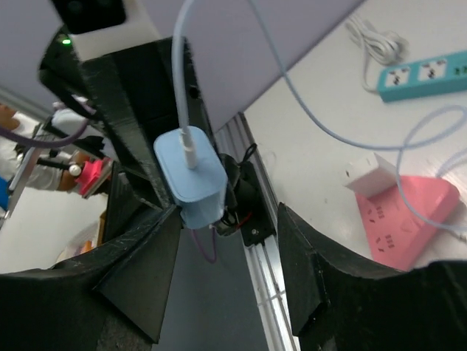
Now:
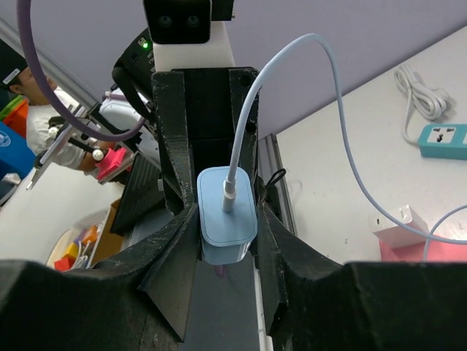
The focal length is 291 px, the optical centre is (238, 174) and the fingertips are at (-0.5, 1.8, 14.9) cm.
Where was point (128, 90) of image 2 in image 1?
[61, 92]
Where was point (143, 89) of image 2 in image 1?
[77, 88]
